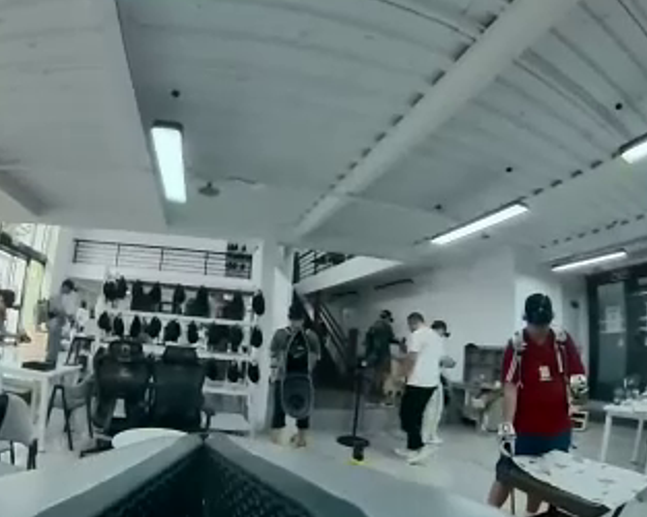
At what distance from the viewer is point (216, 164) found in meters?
2.876

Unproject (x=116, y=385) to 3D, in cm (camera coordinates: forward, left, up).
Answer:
(198.9, 158.8, -103.7)

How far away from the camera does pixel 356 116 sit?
7.858 ft

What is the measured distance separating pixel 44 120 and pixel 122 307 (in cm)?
222.8

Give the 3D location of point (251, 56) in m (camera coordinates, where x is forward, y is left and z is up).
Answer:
(1.737, 0.357, 1.240)

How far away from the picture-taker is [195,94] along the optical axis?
1.954 m

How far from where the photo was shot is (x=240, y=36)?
1.575 m

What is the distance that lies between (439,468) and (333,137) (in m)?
3.484

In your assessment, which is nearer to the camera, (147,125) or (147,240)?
(147,125)

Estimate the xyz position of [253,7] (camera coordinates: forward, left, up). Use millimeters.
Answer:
(1408, 260, 1321)

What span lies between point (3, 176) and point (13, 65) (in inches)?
79.22

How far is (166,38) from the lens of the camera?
146.2cm

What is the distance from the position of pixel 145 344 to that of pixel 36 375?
1.334 metres

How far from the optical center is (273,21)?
59.88 inches

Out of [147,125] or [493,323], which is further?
[493,323]

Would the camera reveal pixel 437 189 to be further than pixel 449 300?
No

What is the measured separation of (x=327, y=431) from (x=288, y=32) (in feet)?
14.899

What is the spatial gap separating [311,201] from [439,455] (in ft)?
11.282

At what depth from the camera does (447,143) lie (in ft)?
8.968

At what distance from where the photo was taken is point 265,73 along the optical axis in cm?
188.5

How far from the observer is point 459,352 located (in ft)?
18.096

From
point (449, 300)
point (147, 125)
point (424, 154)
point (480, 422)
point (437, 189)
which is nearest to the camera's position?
point (147, 125)

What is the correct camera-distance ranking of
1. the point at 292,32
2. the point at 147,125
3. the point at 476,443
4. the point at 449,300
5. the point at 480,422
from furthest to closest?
1. the point at 449,300
2. the point at 480,422
3. the point at 476,443
4. the point at 147,125
5. the point at 292,32
